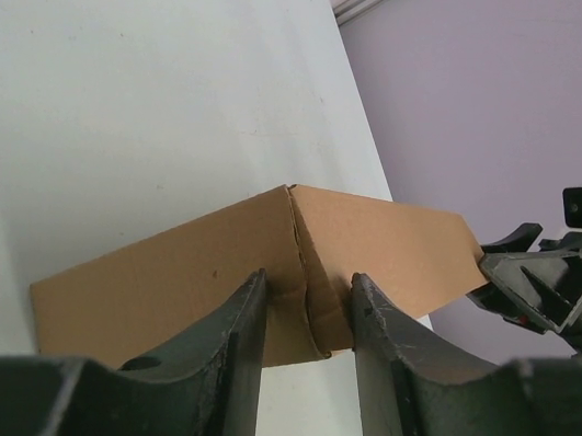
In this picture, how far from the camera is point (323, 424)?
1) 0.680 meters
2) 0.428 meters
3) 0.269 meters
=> 2
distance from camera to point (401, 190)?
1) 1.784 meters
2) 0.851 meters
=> 2
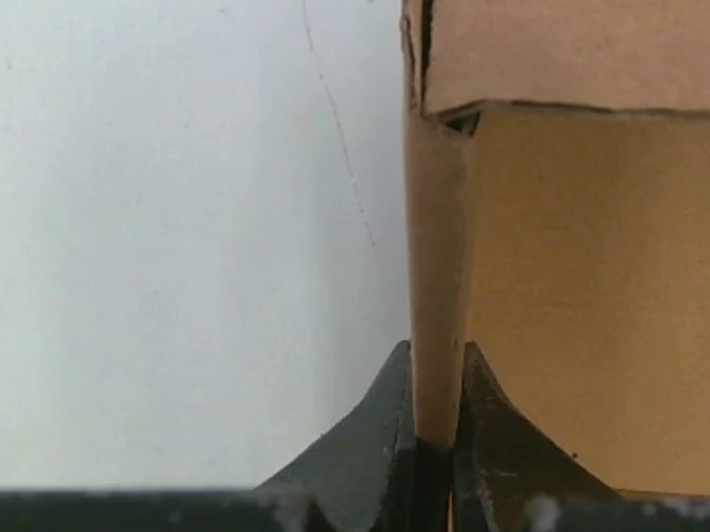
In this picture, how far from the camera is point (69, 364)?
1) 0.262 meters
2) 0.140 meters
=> 1
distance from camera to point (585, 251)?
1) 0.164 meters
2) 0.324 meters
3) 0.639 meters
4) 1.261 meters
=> 1
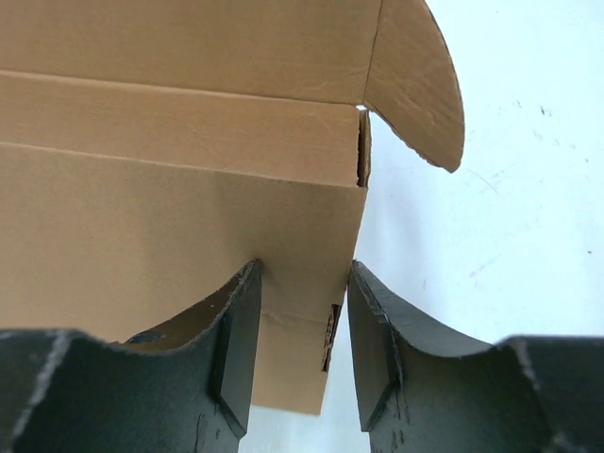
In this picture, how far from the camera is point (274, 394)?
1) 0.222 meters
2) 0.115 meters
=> 1
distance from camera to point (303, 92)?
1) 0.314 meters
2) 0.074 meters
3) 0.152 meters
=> 3
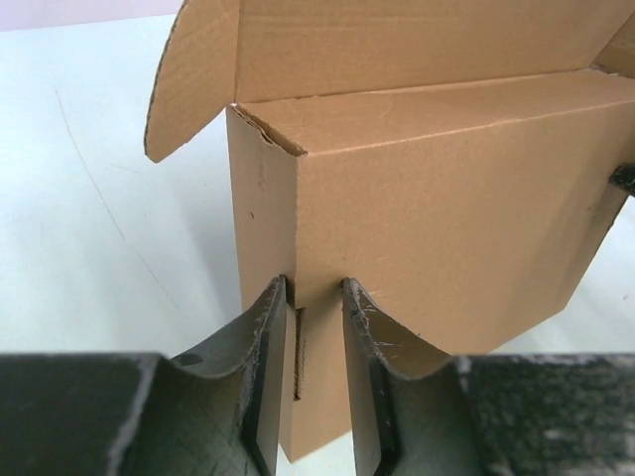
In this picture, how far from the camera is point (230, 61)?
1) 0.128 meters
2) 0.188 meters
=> 1
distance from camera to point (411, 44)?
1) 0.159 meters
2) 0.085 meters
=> 1
